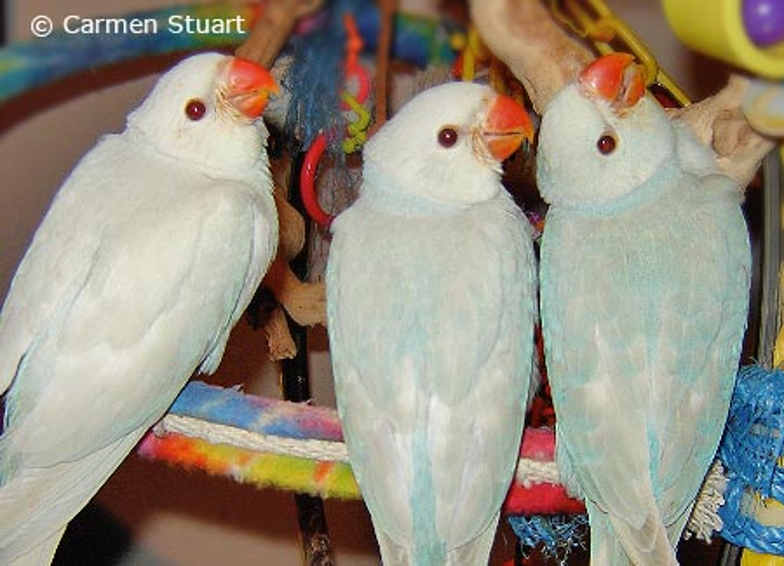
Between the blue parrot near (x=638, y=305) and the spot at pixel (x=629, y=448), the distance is 0.045 meters.
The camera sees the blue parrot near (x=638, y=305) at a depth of 0.436 meters.
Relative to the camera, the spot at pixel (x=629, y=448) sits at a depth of 0.428 meters.
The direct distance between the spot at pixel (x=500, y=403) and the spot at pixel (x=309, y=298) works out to 0.163 meters.
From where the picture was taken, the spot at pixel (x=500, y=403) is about 0.433 meters away.
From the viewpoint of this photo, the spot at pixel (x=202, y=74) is 0.486 meters away.
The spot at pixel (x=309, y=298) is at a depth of 0.578 meters.
